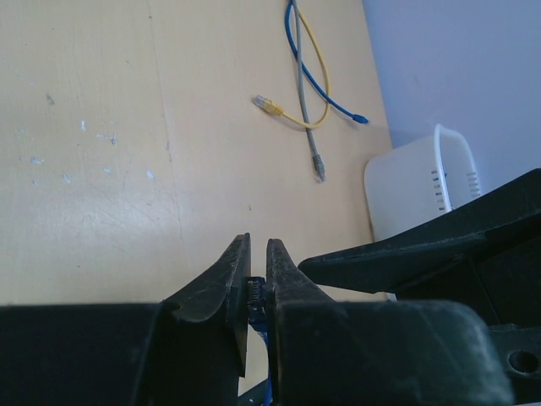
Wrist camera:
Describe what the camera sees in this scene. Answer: A black gripper is in the foreground above a light wooden surface with some pale marks on it. Blue, yellow and grey cables lie on the surface near its edge. A white plastic container stands beside them, in front of a pale bluish background.
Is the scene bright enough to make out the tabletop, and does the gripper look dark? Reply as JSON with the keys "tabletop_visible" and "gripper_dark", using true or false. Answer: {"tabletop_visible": true, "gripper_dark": true}
Relative to the camera, is the spot at pixel (276, 193) nearer than the spot at pixel (491, 319)? Reply YES or NO. Answer: NO
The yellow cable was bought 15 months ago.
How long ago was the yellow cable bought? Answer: 15 months ago
Say which is more distant from the camera: the blue plug at (252, 292) or the spot at pixel (422, 269). Answer: the spot at pixel (422, 269)
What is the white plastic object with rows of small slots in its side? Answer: A white basket or bin
What's the range from the camera to the spot at pixel (195, 194)? Answer: 336 millimetres
